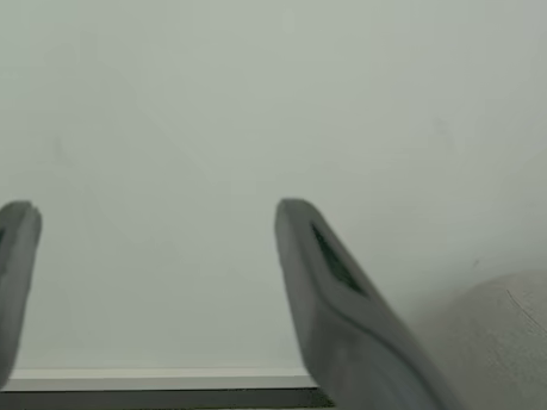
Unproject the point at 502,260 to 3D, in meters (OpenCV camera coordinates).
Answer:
(0.301, 0.073, 0.871)

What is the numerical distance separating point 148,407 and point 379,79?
1.681ft

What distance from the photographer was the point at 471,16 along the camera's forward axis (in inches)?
25.94

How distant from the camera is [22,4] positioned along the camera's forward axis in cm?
48.1

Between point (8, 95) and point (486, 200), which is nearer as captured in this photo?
point (8, 95)

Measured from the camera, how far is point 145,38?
1.771 feet

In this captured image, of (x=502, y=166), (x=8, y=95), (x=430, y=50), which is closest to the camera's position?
(x=8, y=95)

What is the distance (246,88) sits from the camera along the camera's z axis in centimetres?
60.5

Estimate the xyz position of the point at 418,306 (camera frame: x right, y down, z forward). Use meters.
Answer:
(0.192, 0.138, 0.866)

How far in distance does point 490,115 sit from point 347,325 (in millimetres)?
704

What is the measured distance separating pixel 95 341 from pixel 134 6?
1.347 ft

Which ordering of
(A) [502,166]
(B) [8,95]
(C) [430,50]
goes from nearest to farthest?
(B) [8,95] → (C) [430,50] → (A) [502,166]

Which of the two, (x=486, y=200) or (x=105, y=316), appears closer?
(x=105, y=316)

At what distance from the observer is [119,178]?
23.72 inches

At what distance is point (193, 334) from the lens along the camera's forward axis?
752 mm

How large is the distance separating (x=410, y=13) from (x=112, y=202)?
0.37 meters

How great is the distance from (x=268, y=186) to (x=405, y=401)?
1.979 feet

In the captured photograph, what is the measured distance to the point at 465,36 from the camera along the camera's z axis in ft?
2.19

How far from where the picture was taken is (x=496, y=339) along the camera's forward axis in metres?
0.64

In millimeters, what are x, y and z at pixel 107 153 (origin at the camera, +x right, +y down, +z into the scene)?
(-171, -54, 583)

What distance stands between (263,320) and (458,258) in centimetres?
27.1

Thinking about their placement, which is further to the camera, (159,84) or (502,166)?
(502,166)

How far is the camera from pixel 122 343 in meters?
0.72
